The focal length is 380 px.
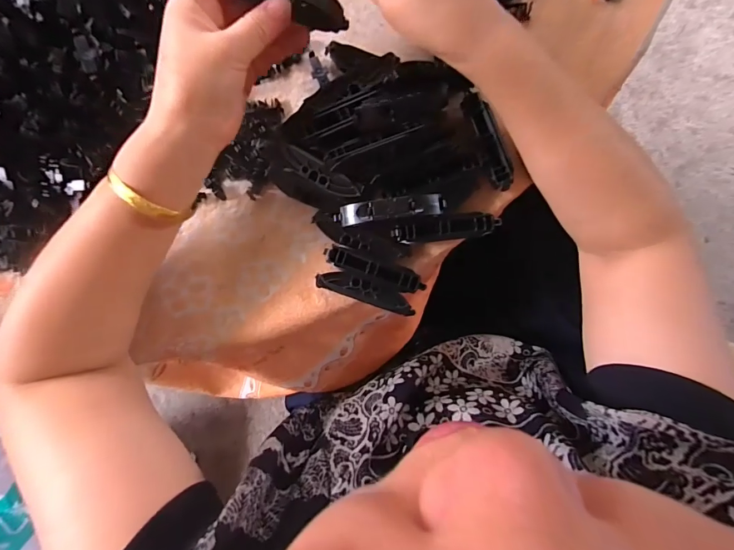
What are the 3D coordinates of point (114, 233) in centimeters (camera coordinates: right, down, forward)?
(-16.0, -2.6, 24.1)

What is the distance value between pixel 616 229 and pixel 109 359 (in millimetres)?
384

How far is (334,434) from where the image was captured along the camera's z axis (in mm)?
295

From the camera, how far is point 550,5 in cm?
30.5

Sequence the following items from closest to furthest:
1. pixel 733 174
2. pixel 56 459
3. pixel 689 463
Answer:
pixel 689 463 → pixel 56 459 → pixel 733 174

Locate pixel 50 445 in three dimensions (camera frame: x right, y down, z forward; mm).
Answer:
(-196, 106, 235)

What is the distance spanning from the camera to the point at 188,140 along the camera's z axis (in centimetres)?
23.2

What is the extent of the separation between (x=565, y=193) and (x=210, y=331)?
0.304 m

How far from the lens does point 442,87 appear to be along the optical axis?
28.2 centimetres

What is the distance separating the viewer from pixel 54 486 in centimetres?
22.3

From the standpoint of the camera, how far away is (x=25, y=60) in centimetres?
27.2

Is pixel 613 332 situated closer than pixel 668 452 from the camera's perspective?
No

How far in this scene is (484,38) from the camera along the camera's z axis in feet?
0.759

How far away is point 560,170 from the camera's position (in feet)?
0.913

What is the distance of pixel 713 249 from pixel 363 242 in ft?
3.811

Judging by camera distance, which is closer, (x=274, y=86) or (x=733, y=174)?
(x=274, y=86)

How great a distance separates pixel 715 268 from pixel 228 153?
128.3cm

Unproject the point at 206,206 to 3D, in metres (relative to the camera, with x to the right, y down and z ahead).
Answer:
(-0.134, -0.057, 0.316)

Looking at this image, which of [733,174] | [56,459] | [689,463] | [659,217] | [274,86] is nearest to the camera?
[689,463]

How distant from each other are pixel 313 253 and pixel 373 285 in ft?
0.191

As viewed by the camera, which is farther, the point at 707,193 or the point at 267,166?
the point at 707,193

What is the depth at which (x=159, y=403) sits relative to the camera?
1.044m

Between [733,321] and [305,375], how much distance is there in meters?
1.279
